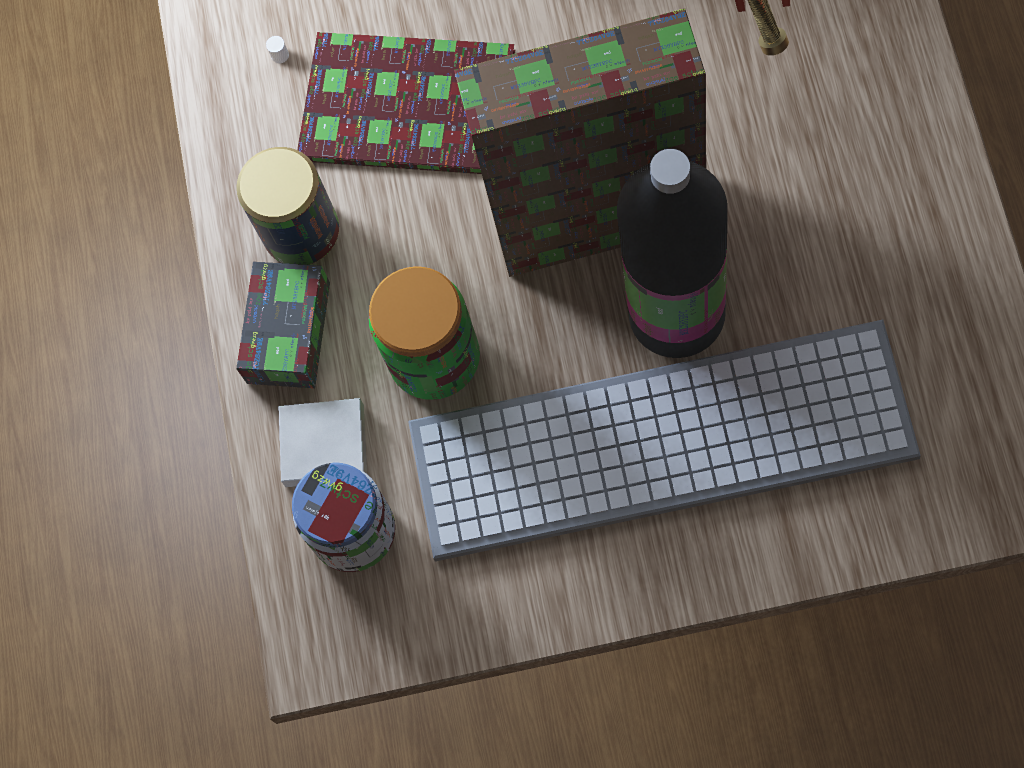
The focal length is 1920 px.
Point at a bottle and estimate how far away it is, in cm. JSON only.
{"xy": [674, 254], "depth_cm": 150.8}
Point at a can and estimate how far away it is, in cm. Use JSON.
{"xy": [288, 205], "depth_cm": 169.6}
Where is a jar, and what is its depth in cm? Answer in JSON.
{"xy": [424, 333], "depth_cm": 162.7}
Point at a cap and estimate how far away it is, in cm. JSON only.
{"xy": [277, 49], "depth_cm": 184.7}
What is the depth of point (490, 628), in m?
1.668
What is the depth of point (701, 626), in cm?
165.6
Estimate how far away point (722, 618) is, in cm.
165.2
